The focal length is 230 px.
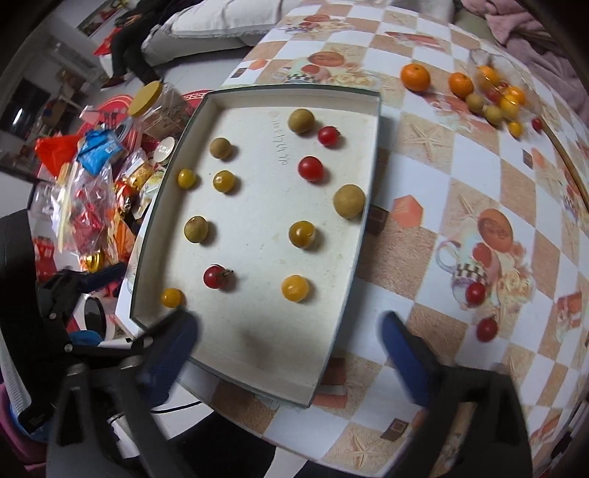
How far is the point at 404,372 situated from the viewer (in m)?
0.082

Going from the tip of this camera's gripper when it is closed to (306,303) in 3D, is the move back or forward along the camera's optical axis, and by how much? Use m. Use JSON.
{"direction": "forward", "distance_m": 0.061}

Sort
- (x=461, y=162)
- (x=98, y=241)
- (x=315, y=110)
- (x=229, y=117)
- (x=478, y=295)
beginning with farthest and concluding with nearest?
1. (x=98, y=241)
2. (x=229, y=117)
3. (x=315, y=110)
4. (x=461, y=162)
5. (x=478, y=295)

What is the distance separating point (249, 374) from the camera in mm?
181

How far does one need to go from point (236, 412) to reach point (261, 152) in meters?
0.275

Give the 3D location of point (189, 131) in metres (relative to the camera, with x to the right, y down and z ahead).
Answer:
(-0.118, -0.143, 0.224)

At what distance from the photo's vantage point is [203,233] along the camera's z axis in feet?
0.682

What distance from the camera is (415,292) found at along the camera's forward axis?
0.171 m

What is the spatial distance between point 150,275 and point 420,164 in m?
0.311

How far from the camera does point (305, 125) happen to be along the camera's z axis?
0.197 m

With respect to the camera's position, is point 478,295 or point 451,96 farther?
point 451,96

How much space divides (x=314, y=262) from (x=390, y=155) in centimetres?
12.9

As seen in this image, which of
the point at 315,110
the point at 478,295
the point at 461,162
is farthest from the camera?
the point at 315,110

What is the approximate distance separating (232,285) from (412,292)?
16.3cm

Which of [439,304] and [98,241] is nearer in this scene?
[439,304]

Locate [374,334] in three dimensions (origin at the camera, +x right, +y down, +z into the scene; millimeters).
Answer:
(73, 71, 175)

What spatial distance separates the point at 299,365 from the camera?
18.4cm

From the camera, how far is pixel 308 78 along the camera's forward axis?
23.0 centimetres

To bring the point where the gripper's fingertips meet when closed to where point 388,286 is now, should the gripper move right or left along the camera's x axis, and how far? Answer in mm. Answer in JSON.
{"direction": "right", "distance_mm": 84}

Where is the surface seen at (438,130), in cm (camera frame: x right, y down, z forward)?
(16.2, -13.1, 18.0)

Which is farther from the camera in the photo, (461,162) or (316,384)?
(461,162)

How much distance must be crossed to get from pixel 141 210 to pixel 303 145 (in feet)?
1.240

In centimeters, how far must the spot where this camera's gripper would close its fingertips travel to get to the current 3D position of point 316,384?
7.1

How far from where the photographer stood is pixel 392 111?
0.196 metres

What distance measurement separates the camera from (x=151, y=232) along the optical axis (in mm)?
214

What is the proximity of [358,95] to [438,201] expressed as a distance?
0.131m

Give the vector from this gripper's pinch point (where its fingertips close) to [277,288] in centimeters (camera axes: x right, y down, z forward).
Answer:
(-1.2, -0.4, 6.8)
